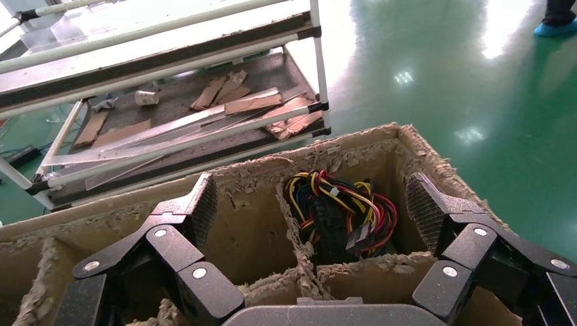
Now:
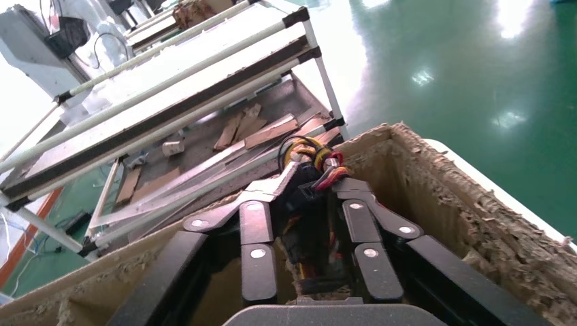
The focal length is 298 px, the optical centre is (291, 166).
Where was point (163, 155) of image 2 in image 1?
[135, 103]
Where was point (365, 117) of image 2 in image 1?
[346, 106]
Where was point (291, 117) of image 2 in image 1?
[276, 91]
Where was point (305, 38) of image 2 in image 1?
[308, 14]
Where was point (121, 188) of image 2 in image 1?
[82, 129]
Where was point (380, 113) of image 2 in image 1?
[361, 105]
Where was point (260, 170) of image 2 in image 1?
[237, 139]
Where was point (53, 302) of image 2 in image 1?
[35, 238]
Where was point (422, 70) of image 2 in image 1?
[406, 71]
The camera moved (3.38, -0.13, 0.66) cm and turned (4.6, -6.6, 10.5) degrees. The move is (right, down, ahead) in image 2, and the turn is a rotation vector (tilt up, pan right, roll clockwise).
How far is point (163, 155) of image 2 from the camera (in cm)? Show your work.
Match in image 1: (135, 103)
Lens distortion: small
Without the rotation = (135, 103) rotated by (-4.6, 6.6, -10.5) degrees = (171, 155)
Parallax in x = 171 − 163 = 8 px, too small to triangulate
Depth ≈ 158.5 cm
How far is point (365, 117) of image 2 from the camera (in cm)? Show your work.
Match in image 1: (346, 106)
Lens distortion: small
Without the rotation = (346, 106) rotated by (-4.6, 6.6, -10.5) degrees = (371, 117)
Parallax in x = 371 − 365 = 6 px, too small to triangulate
Depth ≈ 184.9 cm
